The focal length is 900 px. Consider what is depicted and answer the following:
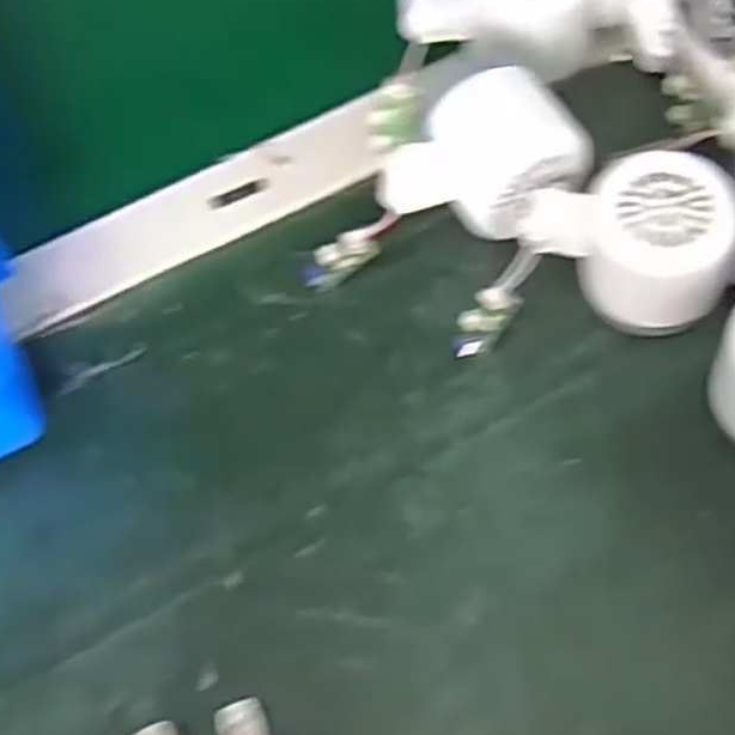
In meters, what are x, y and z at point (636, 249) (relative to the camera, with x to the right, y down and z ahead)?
(0.103, -0.045, 0.335)

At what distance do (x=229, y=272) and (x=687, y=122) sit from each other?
0.21 meters

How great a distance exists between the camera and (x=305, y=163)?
1.436 ft

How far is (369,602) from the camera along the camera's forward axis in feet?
1.12

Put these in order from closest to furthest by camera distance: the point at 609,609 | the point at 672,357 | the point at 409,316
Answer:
the point at 609,609, the point at 672,357, the point at 409,316

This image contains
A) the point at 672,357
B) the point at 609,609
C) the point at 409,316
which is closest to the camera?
the point at 609,609

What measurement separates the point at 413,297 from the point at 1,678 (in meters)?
0.22

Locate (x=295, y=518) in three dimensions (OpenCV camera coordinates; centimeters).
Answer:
(-2.6, 6.0, 36.3)

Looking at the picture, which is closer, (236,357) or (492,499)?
(492,499)

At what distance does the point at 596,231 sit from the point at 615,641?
0.517 feet

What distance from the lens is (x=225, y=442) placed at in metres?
0.38

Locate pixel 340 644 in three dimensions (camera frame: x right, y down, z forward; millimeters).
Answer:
(-9, 104, 337)

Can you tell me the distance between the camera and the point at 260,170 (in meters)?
0.44

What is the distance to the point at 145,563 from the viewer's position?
1.200ft

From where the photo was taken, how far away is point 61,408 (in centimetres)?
40.3

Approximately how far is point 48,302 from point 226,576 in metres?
0.15

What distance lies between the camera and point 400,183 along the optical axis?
1.264 feet

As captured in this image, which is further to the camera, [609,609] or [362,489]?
[362,489]

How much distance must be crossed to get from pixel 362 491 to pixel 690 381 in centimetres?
14.0

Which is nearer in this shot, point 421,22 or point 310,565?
point 310,565

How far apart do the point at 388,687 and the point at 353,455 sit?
0.09m

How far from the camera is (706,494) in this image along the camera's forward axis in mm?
331

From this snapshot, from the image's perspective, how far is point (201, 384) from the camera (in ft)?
1.30
